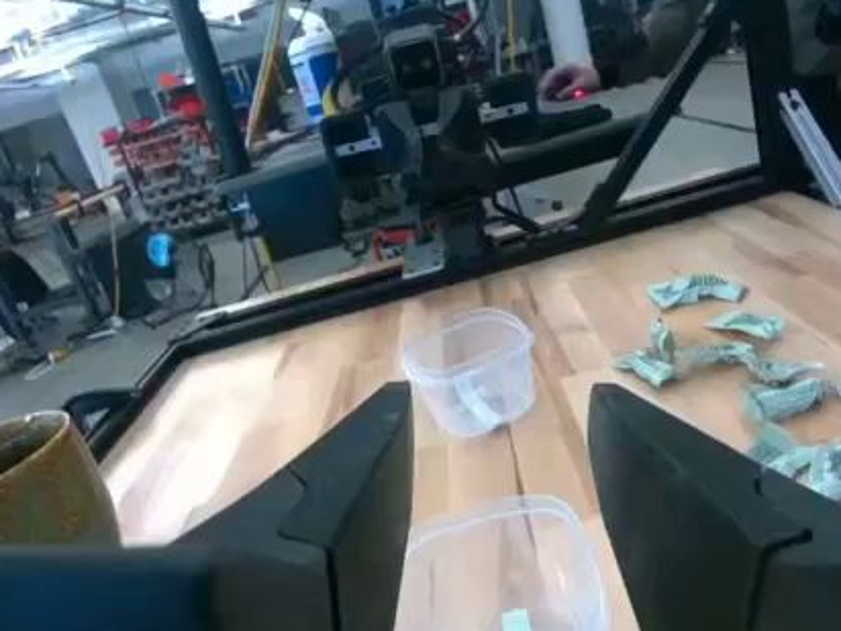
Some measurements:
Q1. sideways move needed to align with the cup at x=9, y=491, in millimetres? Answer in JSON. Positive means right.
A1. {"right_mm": -228}

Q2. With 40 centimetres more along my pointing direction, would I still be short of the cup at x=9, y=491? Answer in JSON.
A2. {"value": false}

